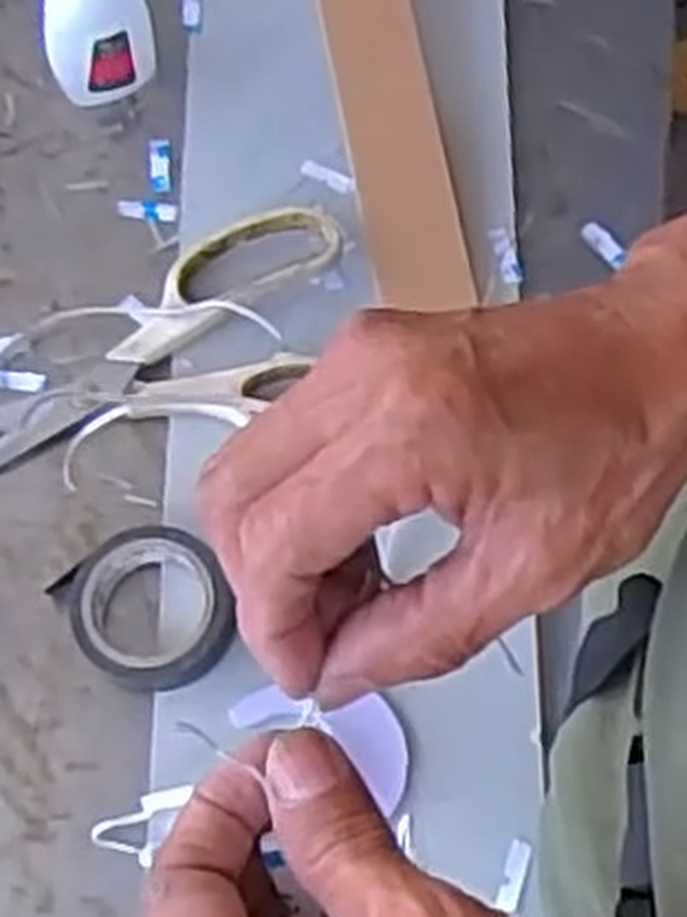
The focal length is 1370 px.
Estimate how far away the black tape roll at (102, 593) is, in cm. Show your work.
Endpoints: (110, 538), (193, 683)
True size ~ 6.1 cm
Size in pixels = sqrt((193 - 110)**2 + (683 - 538)**2) = 167 px
Depth = focal length * true size / size in pixels = 1370 * 6.1 / 167 = 50.0 cm
